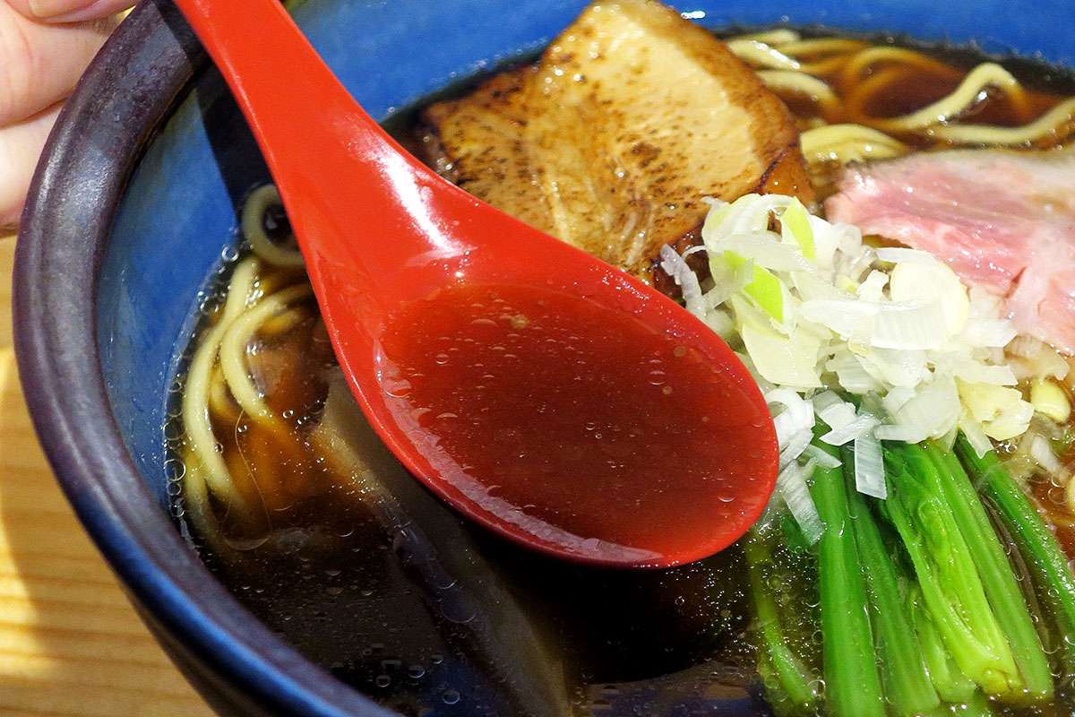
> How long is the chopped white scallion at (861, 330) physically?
7.2cm
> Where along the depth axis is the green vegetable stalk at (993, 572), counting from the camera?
24.3cm
